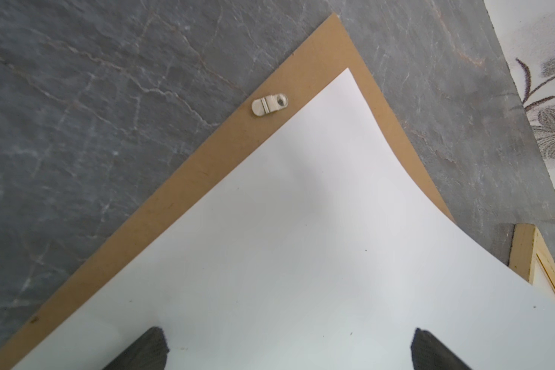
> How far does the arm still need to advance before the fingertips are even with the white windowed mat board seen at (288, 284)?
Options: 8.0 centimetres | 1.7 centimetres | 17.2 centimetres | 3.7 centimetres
3.7 centimetres
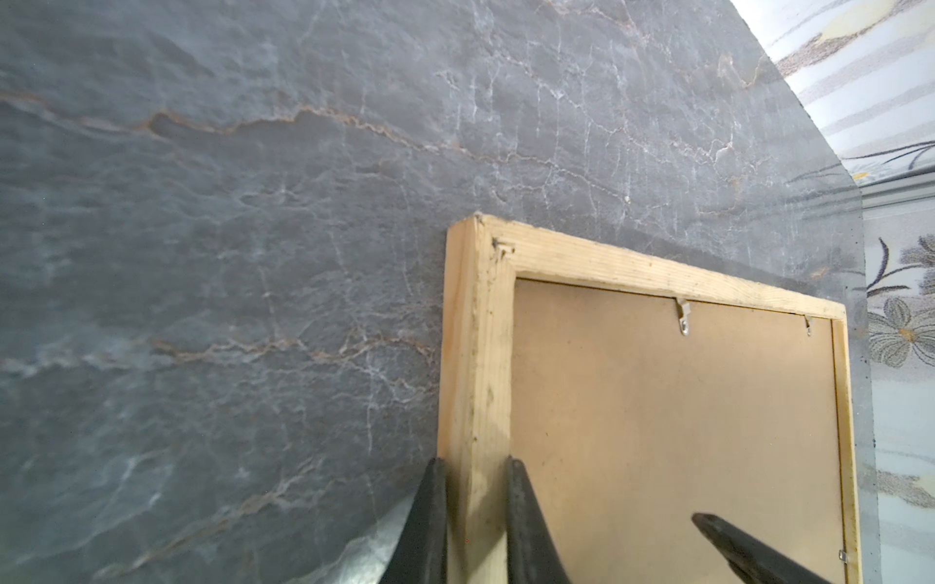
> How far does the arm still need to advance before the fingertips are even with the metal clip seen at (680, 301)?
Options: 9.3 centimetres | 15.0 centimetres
9.3 centimetres
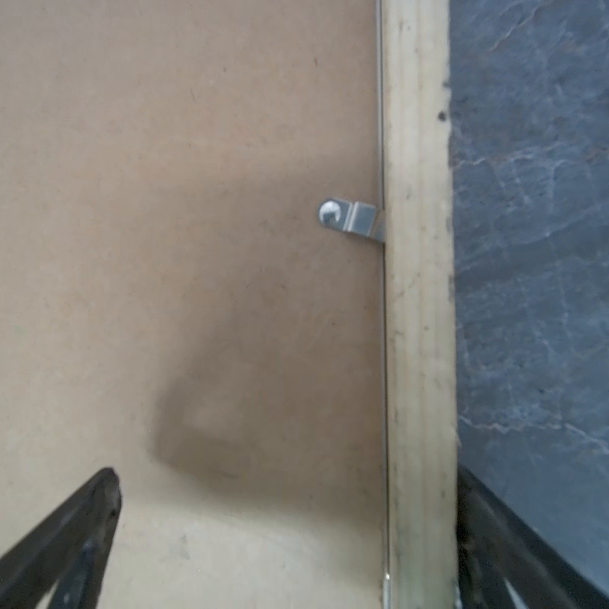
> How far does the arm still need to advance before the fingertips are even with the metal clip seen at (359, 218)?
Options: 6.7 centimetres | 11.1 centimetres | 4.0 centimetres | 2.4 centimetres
4.0 centimetres
